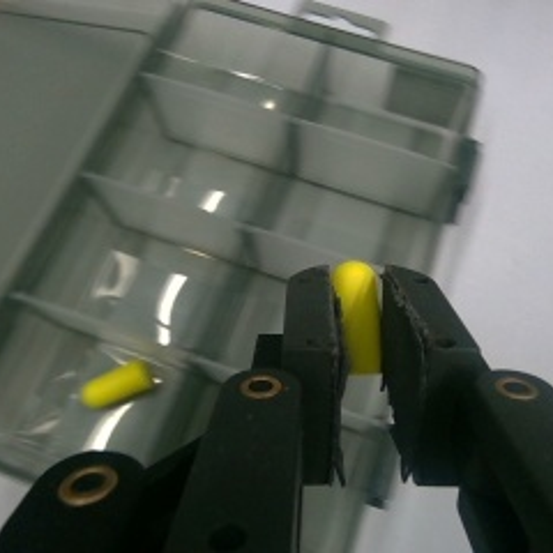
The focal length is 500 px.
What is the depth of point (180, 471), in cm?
6.4
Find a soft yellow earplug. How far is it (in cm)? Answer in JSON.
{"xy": [355, 282], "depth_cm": 9.8}
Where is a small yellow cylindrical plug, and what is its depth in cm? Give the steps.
Position in the image: (118, 385)
Edge pixels: (81, 400), (149, 371)
Apparent size = sqrt((149 - 81)^2 + (400 - 371)^2) = 74 px
True size: about 2.7 cm
Distance from the camera = focal length * true size / apparent size = 500 * 2.7 / 74 = 18.2 cm
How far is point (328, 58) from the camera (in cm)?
21.7
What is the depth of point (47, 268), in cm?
18.2
